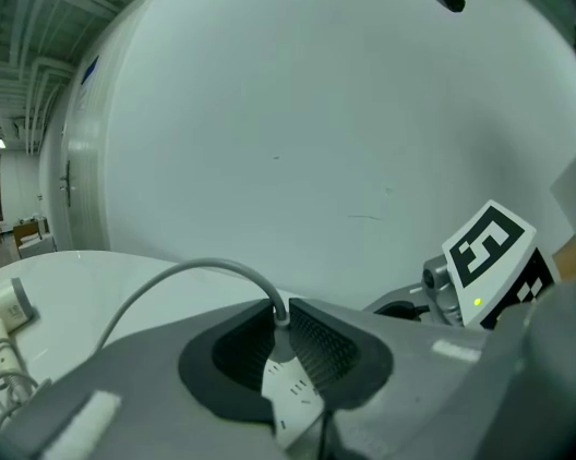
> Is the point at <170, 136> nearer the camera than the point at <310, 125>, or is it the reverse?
point at <310, 125>
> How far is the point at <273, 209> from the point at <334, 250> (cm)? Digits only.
12.9
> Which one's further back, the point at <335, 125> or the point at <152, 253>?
point at <152, 253>
